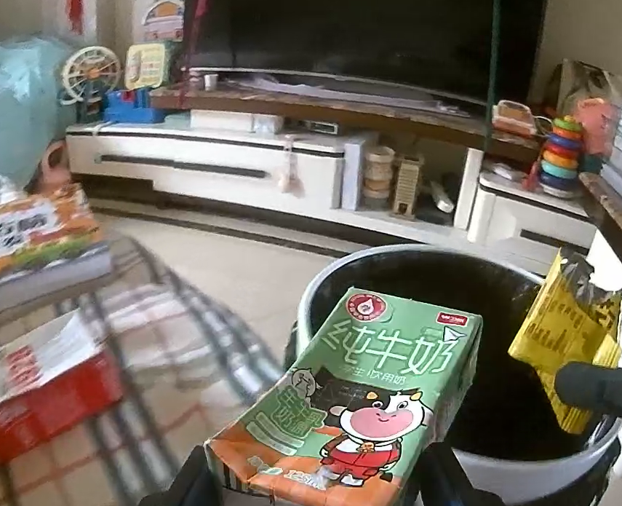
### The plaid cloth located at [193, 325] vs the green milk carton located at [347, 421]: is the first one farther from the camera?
yes

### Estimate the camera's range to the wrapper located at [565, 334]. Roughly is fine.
17cm

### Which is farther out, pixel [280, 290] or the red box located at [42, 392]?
pixel [280, 290]

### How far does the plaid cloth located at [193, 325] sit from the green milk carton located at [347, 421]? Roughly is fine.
17cm

